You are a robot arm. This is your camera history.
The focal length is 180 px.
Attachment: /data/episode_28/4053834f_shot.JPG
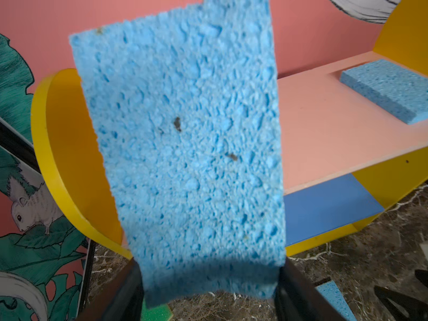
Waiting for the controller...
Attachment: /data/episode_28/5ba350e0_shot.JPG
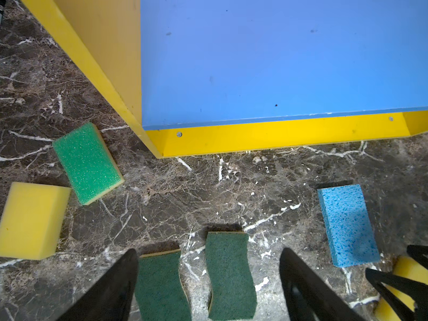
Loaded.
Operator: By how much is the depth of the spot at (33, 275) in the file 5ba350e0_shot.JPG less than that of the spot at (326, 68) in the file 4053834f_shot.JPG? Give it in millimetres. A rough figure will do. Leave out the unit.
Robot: 70
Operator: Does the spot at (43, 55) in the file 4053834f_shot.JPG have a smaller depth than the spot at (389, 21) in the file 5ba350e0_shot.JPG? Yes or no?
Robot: no
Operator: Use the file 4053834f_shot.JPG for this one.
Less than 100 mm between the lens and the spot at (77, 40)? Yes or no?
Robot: yes
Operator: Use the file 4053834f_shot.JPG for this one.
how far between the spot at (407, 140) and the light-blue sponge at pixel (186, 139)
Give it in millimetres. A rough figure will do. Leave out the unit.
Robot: 293
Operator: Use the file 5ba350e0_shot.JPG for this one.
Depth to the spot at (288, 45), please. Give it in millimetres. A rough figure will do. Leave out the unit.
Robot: 225
